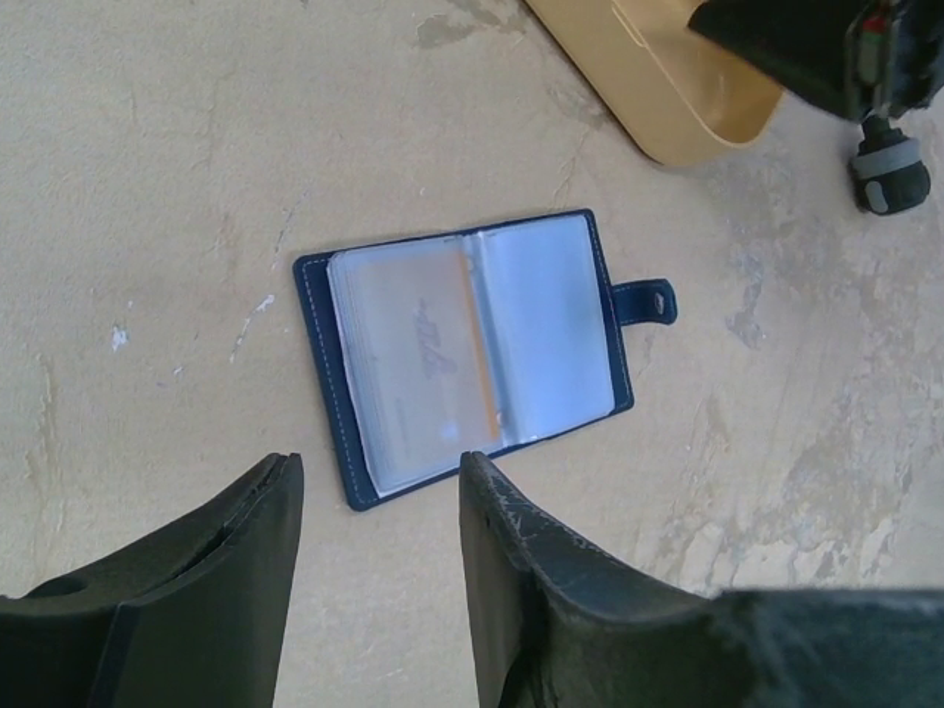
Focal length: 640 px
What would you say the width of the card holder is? Best guess: 0.099m.
